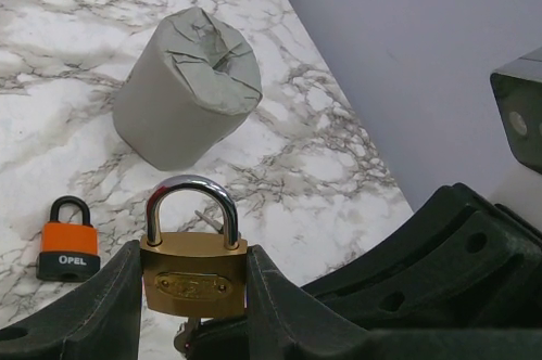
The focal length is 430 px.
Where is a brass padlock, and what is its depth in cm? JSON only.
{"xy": [193, 270], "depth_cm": 14.2}
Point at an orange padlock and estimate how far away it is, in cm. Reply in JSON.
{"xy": [67, 259], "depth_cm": 31.7}
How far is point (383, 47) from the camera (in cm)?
66.8
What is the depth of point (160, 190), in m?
0.13
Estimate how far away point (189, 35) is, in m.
0.35
